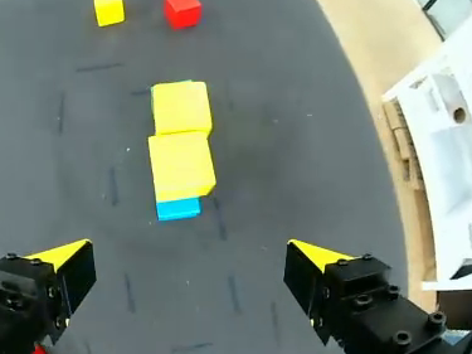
> Which would a lidar pulse from the camera bounce back from sooner: the block located at (x=181, y=108) or the red cube located at (x=181, y=5)?
The block.
> If y grows downward from the top of the photo, does the red cube located at (x=181, y=5) have a smaller y than the block located at (x=181, y=108)?
Yes.
